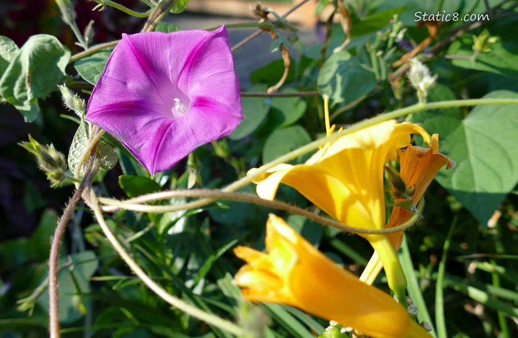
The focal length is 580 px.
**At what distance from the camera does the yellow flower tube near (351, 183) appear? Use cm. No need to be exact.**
Around 22 cm

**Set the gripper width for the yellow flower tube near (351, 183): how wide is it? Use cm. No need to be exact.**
Around 6 cm

